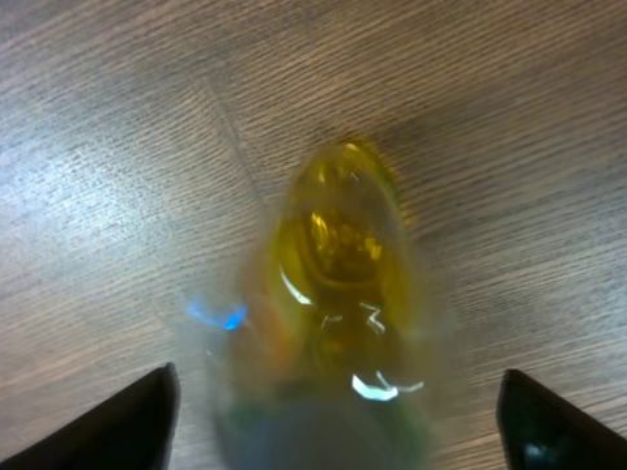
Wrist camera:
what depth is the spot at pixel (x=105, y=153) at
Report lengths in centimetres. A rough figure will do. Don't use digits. Nineteen centimetres.
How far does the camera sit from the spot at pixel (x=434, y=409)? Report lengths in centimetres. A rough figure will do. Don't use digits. Twenty-two centimetres.
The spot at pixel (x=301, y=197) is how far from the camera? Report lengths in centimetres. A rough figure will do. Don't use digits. Nineteen centimetres.
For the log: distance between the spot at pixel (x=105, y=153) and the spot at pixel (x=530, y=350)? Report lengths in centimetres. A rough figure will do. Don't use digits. Twenty-two centimetres.
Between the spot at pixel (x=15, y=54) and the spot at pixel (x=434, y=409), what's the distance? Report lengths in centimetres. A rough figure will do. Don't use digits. Twenty-six centimetres.
